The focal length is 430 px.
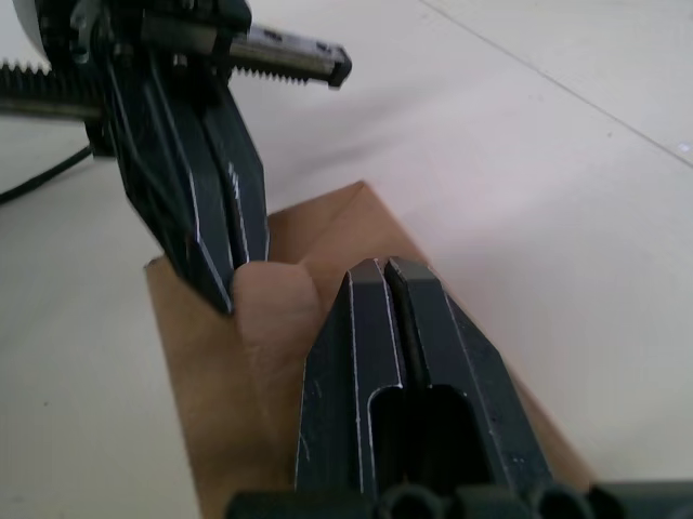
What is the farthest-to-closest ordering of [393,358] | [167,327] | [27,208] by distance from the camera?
[27,208] → [167,327] → [393,358]

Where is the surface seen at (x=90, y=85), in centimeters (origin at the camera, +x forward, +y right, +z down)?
(12.0, -7.3, -4.8)

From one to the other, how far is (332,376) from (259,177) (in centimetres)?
6.3

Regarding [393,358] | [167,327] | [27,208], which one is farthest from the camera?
[27,208]

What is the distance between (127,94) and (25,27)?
52 mm

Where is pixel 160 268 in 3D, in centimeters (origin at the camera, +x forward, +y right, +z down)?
(11.0, -4.8, 0.4)

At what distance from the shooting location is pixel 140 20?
4.23 inches

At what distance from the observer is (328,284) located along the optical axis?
114mm

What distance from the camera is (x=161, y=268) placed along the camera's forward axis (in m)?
0.110

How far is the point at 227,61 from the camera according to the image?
0.125 metres

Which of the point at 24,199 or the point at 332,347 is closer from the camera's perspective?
the point at 332,347

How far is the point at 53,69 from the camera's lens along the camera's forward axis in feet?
0.393

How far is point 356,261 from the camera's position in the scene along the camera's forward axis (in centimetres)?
11.7

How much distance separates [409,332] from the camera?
0.069 m

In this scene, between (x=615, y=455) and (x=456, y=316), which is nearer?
(x=456, y=316)

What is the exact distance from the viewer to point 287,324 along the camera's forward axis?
9.1 cm

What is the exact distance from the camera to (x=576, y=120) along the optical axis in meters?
0.229

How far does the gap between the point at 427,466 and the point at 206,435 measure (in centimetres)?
4.6

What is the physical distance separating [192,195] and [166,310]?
3.0 cm

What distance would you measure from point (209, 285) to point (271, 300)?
0.013 m

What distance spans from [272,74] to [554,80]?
19.4 centimetres

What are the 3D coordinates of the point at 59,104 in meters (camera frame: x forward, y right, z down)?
(0.116, -0.080, -0.041)
